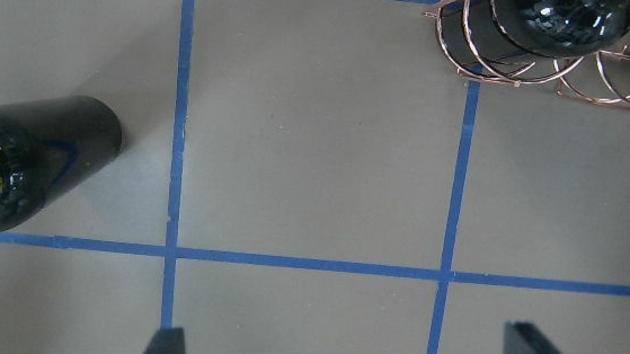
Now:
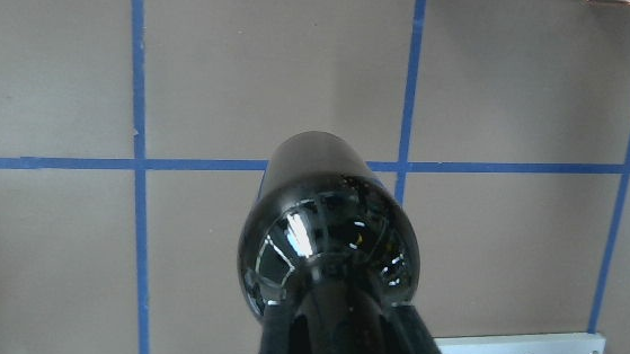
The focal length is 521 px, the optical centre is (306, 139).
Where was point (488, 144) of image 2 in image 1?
[539, 259]
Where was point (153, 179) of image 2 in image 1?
[183, 269]
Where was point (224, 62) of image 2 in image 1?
[264, 156]
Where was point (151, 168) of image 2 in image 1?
[182, 257]
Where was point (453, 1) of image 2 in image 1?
[506, 107]
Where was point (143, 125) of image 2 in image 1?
[177, 213]
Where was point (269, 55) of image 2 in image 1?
[310, 152]
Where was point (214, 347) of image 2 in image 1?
out of view
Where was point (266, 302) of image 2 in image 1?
moved
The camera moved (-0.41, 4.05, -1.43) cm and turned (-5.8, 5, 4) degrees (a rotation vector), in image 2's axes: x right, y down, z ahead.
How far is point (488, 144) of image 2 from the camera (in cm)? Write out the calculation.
Same point in image 1: (539, 259)
Lens distortion: small
Without the rotation = (539, 259) rotated by (5.8, -5, -4) degrees = (489, 187)
Disparity in y = 187 - 144 = 43 px
Pixels from centre = 187 - 139 = 48 px
Depth = (focal length * move down - pixels from centre * move ahead) / disparity = (521 * 4.05 - 48 * (-1.43)) / 43 = (2110.05 - (-68.64)) / 43 = 2178.69 / 43 = 50.7 cm
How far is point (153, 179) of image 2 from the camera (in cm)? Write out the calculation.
Same point in image 1: (183, 269)
Lens distortion: small
Without the rotation = (183, 269) rotated by (5.8, -5, -4) degrees = (145, 226)
Disparity in y = 226 - 179 = 47 px
Pixels from centre = 226 - 139 = 87 px
Depth = (focal length * move down - pixels from centre * move ahead) / disparity = (521 * 4.05 - 87 * (-1.43)) / 47 = (2110.05 - (-124.41)) / 47 = 2234.46 / 47 = 47.5 cm
